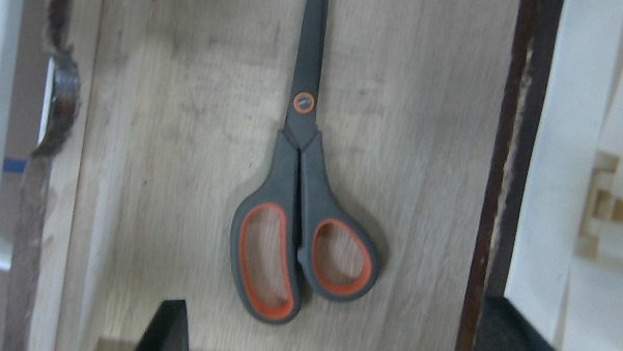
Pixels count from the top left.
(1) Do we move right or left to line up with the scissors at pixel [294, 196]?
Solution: Left
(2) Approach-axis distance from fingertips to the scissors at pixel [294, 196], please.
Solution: Approximately 100 millimetres
